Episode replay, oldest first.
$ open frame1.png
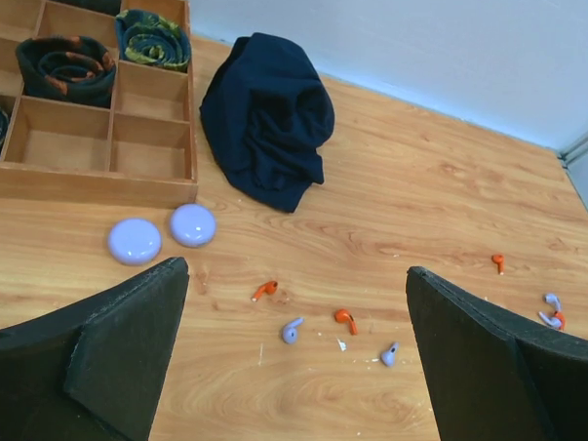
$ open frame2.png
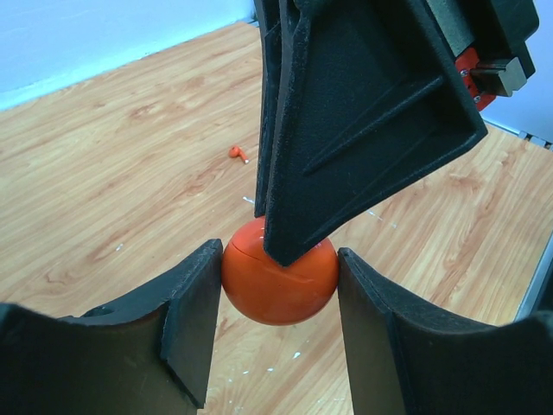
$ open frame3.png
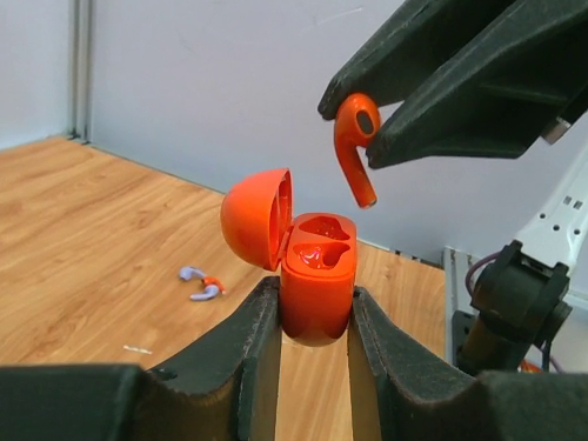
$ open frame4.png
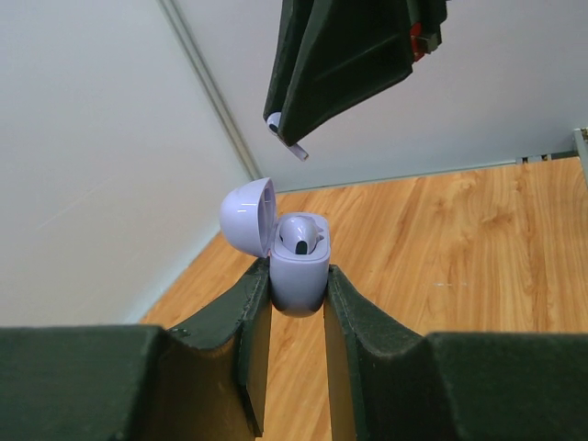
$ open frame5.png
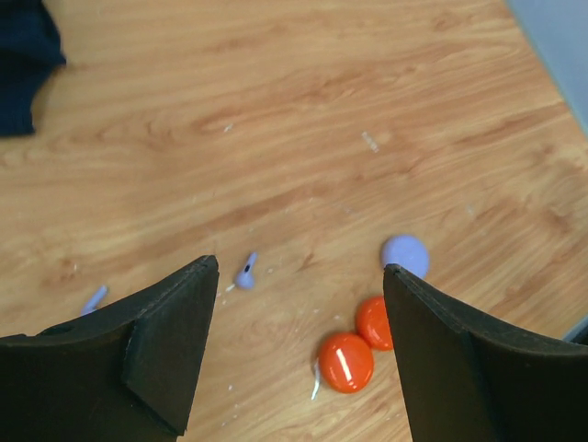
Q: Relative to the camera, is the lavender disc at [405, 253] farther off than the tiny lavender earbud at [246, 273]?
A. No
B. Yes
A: B.
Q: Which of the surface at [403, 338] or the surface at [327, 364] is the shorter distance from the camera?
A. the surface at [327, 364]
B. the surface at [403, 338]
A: B.
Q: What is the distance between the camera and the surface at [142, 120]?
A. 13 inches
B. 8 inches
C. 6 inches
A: A.
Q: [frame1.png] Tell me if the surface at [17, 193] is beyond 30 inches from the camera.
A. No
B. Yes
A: A.
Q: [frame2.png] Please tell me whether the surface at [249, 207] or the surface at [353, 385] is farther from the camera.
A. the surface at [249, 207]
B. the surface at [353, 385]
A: A.
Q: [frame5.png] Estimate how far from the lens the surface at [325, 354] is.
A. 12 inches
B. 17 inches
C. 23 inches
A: A.
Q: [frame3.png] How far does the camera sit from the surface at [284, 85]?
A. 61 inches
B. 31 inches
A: B.
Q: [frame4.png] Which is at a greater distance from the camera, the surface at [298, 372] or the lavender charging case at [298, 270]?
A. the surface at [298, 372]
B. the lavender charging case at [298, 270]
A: A.
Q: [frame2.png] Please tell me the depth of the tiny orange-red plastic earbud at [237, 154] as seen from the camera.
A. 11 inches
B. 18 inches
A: B.
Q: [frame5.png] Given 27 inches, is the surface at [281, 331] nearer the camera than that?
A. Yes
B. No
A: A.
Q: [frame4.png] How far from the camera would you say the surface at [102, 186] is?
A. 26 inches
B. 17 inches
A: A.
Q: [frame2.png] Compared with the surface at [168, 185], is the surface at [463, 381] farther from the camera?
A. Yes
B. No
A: B.
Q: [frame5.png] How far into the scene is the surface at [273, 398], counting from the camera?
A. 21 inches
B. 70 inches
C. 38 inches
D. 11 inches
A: D.
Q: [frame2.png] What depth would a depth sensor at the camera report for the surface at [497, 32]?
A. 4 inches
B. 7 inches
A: A.
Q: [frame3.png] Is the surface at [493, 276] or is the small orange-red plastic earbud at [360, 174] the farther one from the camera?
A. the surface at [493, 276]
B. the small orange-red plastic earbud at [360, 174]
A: A.
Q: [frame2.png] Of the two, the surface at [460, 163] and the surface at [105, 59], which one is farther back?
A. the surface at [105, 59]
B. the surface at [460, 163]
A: A.
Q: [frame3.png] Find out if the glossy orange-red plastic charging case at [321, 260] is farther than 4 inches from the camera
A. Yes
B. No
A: A.
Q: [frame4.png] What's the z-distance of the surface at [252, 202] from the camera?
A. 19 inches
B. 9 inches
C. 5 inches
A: C.
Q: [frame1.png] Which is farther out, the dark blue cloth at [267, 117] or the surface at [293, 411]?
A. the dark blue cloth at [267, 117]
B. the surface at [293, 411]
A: A.
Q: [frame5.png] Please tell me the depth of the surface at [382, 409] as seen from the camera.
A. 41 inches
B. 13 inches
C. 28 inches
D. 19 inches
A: B.
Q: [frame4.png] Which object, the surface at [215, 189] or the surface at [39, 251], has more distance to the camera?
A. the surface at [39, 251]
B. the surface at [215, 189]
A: B.
